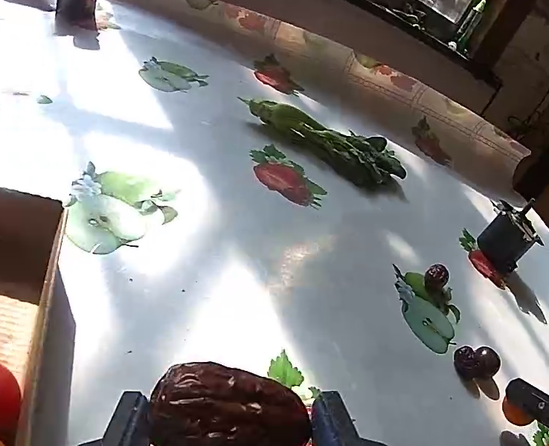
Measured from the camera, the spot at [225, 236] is 0.320 m away.
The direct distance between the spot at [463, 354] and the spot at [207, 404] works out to 0.280 m.
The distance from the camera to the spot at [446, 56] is 1.280 m.
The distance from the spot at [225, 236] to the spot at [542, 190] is 1.408 m.
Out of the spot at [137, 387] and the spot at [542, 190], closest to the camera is the spot at [137, 387].
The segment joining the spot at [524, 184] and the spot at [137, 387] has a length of 1.575 m.
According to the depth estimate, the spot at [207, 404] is 0.103 m from the camera.
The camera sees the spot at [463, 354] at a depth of 0.323 m.
